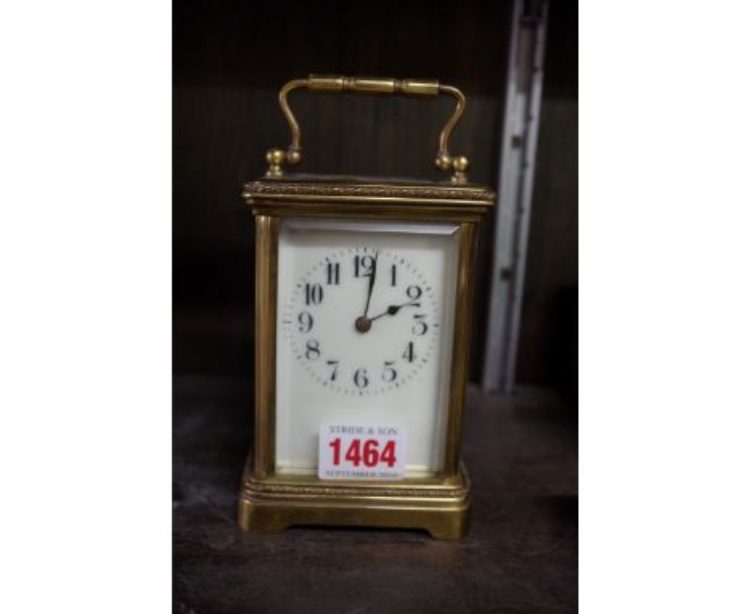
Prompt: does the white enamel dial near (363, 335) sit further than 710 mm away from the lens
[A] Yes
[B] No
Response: [B] No

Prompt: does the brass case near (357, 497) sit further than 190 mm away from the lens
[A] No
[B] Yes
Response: [B] Yes

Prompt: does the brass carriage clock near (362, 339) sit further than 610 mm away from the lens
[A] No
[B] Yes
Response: [A] No

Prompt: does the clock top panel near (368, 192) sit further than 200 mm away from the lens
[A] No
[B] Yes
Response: [B] Yes

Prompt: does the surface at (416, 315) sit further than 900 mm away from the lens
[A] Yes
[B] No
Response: [B] No

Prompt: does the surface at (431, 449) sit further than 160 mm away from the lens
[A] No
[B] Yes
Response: [B] Yes

